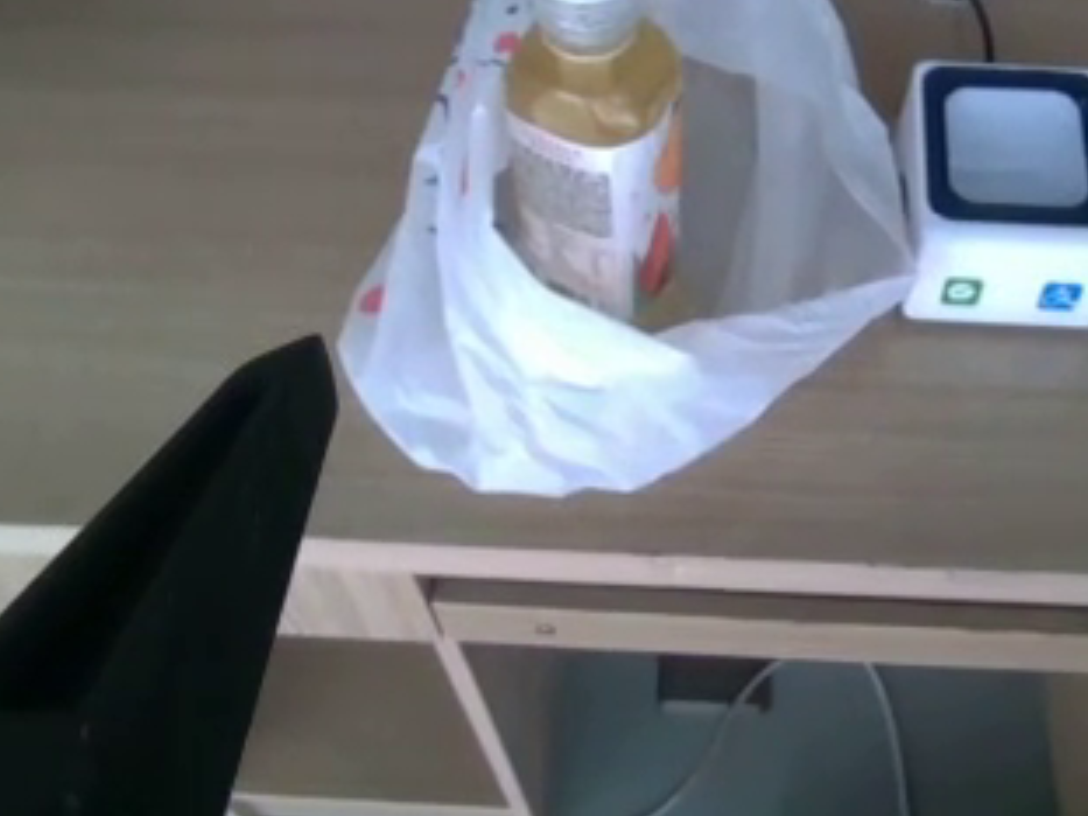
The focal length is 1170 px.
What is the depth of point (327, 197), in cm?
56.9
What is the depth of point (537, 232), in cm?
46.2
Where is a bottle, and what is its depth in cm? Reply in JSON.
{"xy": [592, 75], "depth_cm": 40.8}
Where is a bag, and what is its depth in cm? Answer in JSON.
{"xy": [547, 400], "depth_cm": 41.4}
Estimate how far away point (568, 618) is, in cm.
56.1
